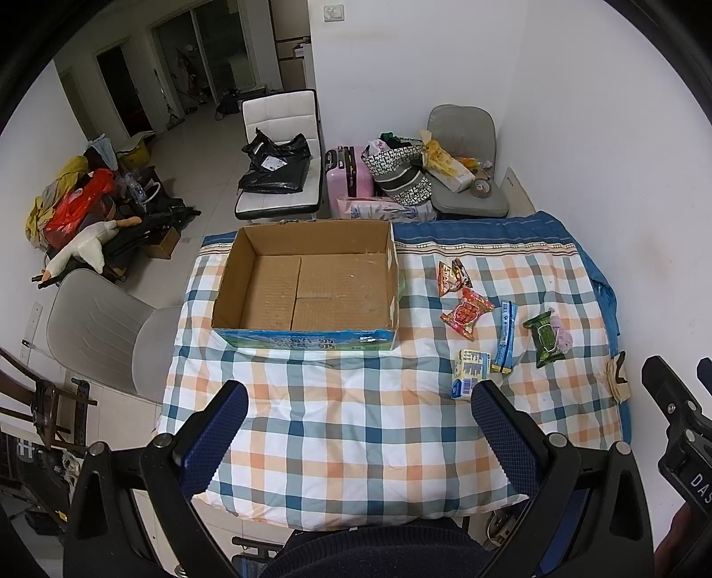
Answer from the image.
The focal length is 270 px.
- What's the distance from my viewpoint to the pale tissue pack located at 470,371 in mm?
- It's 462 millimetres away.
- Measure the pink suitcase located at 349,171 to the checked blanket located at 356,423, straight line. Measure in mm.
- About 1122 millimetres apart.
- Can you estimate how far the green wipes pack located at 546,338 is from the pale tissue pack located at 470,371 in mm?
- I'd say 217 millimetres.
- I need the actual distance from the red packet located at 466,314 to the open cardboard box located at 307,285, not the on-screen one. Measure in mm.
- Roughly 353 millimetres in a straight line.
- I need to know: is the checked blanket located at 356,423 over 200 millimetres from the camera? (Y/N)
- Y
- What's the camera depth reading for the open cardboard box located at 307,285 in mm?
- Close to 603 millimetres.
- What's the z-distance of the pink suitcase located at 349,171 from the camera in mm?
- Around 1200 millimetres.
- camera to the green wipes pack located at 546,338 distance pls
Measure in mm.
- 495 millimetres from the camera.
